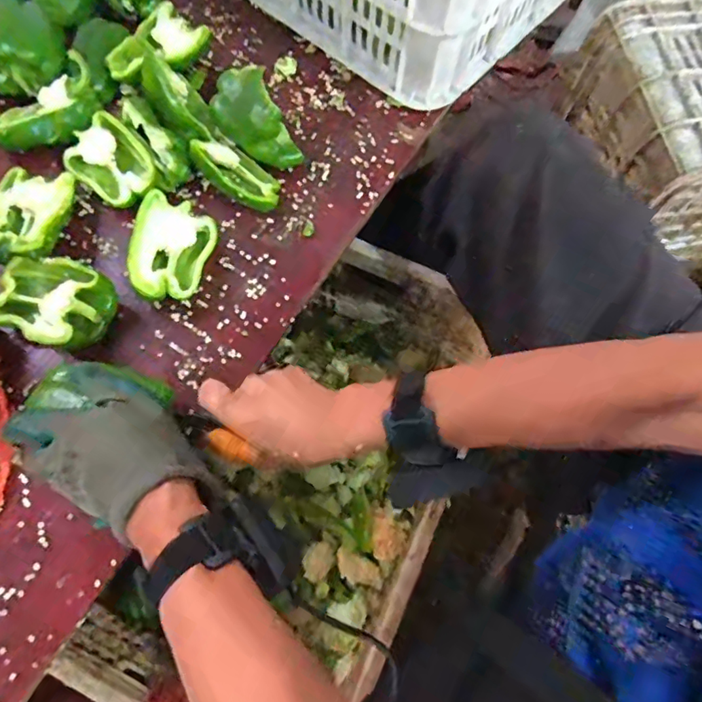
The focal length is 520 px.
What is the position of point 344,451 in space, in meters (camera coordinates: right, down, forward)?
(-0.005, 0.070, 0.368)

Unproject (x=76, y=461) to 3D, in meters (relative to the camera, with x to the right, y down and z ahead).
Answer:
(-0.194, 0.079, 0.371)

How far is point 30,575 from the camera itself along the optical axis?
42.2 cm

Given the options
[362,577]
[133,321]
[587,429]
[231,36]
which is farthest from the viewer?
[231,36]

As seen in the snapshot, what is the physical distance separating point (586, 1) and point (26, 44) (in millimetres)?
766

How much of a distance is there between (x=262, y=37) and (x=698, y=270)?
0.739m

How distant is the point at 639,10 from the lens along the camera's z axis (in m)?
0.683

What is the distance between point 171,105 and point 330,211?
0.630 feet

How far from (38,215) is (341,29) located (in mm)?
379

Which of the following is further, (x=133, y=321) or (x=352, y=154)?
(x=352, y=154)

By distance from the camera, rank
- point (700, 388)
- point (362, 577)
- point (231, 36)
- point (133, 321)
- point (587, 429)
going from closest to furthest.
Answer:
point (700, 388), point (587, 429), point (133, 321), point (362, 577), point (231, 36)

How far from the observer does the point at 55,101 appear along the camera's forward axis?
53.5 centimetres

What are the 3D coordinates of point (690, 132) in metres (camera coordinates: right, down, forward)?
(0.392, -0.252, 0.606)

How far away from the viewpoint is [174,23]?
0.574m

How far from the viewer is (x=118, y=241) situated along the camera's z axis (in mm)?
527

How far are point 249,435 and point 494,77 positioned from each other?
101.6 centimetres

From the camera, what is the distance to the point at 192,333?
19.48 inches

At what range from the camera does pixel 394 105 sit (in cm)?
60.0

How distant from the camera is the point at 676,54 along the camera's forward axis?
66.2 cm

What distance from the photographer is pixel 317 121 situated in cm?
58.8

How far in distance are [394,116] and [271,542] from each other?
0.494 m

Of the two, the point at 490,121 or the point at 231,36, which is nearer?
the point at 231,36
